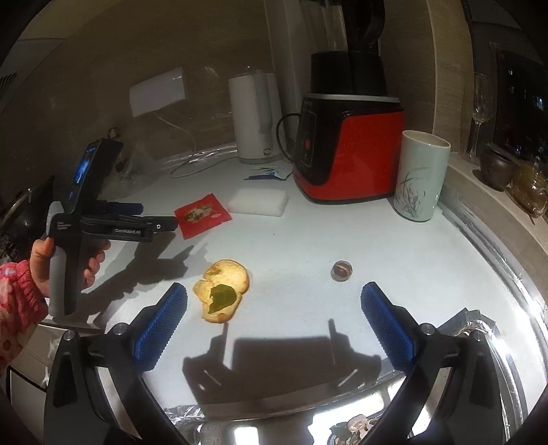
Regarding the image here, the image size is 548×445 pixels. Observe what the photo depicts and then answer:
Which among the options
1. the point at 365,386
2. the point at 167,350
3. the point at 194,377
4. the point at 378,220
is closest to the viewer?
the point at 365,386

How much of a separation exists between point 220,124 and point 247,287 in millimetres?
573

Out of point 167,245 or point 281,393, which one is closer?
point 281,393

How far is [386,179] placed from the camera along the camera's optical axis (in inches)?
13.25

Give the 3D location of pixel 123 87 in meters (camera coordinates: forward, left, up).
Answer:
(0.450, 0.495, 0.455)

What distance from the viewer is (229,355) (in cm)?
18.2

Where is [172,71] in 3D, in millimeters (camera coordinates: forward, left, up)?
(459, 304, 466)

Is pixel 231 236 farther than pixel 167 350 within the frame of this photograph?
Yes

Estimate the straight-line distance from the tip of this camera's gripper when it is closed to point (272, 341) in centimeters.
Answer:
10.3

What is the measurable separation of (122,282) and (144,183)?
0.395 m

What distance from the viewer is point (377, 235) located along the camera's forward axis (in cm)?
29.2

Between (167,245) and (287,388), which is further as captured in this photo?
(167,245)

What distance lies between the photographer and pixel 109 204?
22.7 cm

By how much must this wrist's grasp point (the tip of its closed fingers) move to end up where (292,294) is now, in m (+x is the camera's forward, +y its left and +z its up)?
(0.106, -0.021, -0.044)

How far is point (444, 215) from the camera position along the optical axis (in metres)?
0.297

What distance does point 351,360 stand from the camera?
0.163 m

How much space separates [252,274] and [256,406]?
163 millimetres

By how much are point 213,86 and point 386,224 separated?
0.618 meters

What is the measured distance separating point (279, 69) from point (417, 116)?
0.401m

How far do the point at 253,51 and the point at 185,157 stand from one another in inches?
16.81

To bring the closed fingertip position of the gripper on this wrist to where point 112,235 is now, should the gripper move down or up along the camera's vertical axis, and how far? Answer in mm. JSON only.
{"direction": "up", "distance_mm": 26}

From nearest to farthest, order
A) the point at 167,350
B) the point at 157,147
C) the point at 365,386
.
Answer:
the point at 365,386
the point at 167,350
the point at 157,147

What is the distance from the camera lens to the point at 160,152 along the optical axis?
2.046ft

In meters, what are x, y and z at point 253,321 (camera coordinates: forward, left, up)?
(0.213, 0.021, -0.105)

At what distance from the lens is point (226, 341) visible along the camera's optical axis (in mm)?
195

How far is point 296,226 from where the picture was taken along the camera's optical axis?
33.5cm

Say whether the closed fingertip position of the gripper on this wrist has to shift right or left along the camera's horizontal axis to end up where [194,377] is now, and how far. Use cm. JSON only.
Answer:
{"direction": "left", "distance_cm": 8.0}
